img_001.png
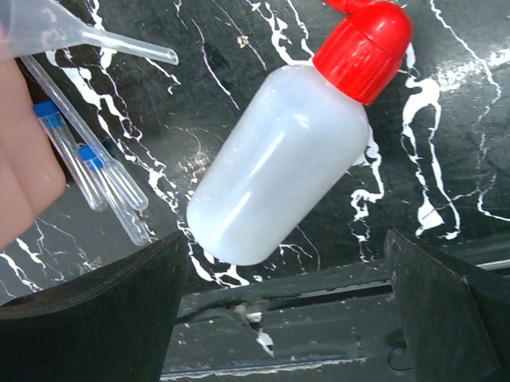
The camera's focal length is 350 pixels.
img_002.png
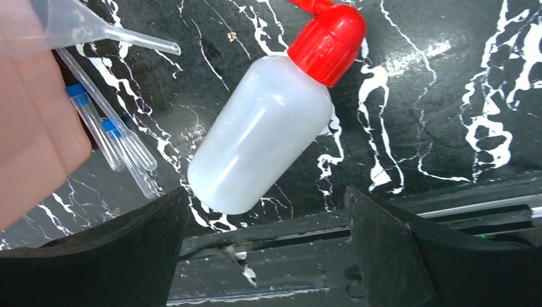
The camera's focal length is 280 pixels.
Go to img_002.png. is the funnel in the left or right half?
left

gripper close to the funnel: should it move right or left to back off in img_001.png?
right

